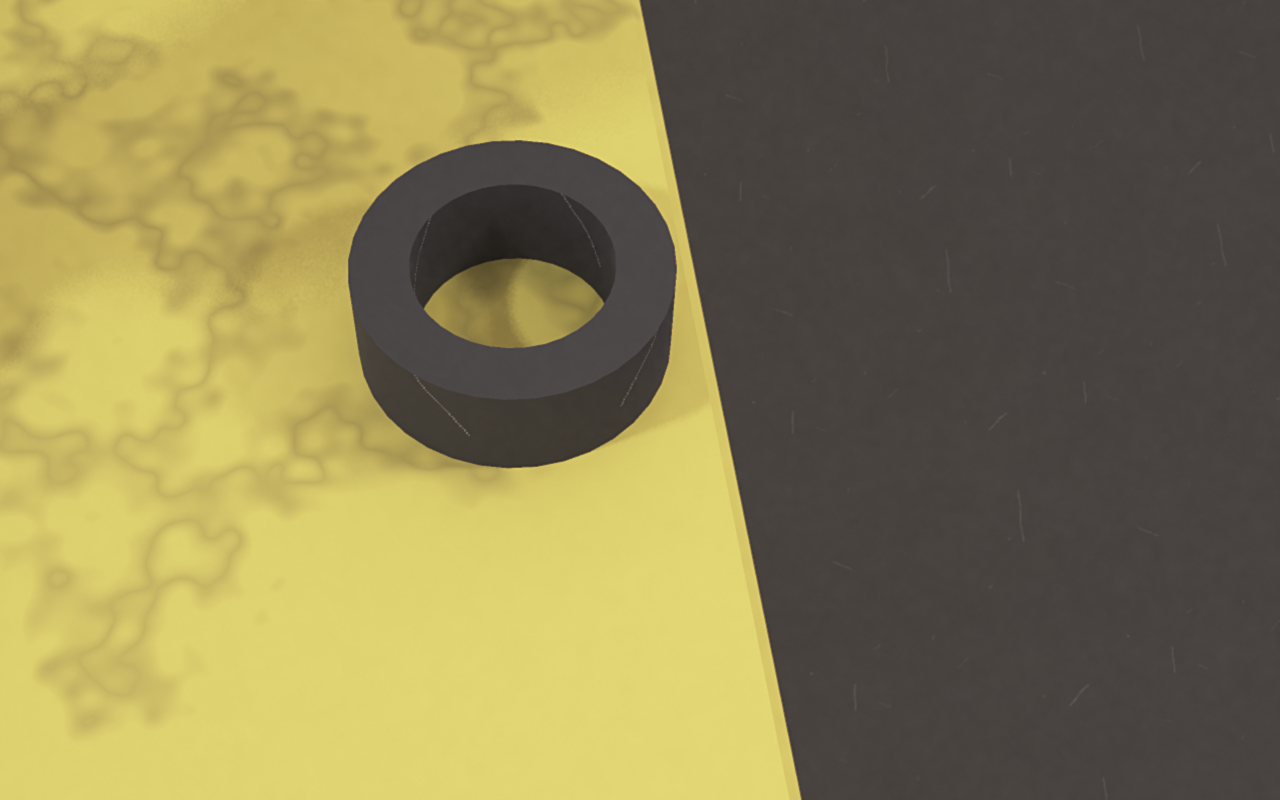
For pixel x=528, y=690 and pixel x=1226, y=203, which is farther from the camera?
Pixel x=1226, y=203 is the farther one.

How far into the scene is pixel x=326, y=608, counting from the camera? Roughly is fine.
It's roughly 0.28m from the lens.

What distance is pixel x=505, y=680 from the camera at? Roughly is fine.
Somewhere near 0.28m.

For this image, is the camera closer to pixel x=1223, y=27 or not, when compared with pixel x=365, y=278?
no

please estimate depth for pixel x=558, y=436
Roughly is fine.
That's 0.29m.

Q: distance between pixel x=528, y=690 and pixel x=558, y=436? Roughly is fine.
Just about 0.04m.

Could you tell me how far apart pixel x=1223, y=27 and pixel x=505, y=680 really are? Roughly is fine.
That's roughly 1.10m.

